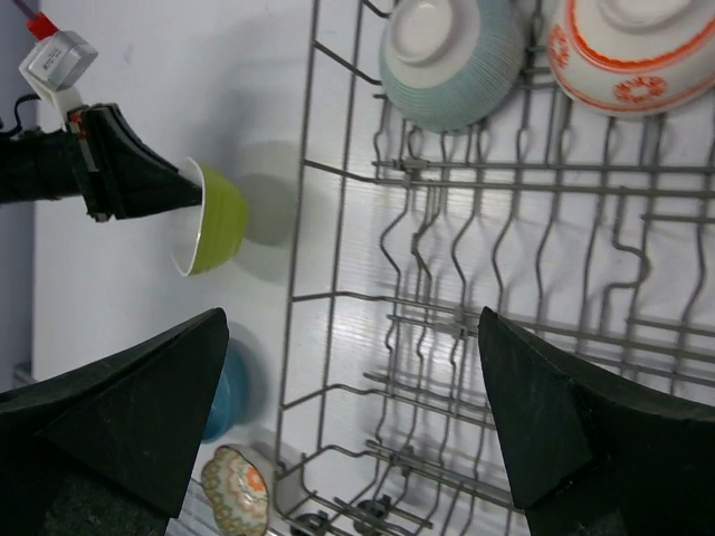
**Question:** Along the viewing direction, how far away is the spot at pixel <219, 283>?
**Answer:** 19.8 inches

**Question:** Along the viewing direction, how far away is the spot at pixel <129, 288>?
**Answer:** 23.5 inches

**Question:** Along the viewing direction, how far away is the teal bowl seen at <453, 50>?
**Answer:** 11.3 inches

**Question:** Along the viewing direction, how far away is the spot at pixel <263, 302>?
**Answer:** 18.5 inches

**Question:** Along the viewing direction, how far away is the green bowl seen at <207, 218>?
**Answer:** 14.7 inches

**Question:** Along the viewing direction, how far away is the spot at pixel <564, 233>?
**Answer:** 12.4 inches

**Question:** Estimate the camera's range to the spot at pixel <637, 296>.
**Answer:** 11.5 inches

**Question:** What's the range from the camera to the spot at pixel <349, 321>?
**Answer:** 16.3 inches

